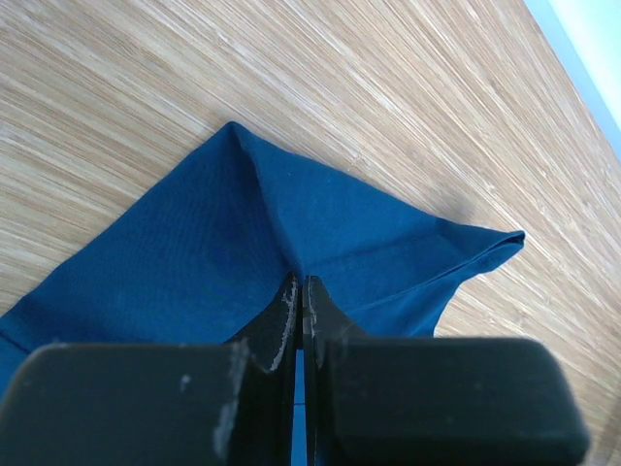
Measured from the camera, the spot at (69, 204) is 13.2cm away.
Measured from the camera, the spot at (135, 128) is 13.8cm away.
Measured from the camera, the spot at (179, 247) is 15.3cm away.
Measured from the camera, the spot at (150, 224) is 14.6cm away.
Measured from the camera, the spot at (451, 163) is 22.2cm away.
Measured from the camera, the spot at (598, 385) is 38.7cm away.
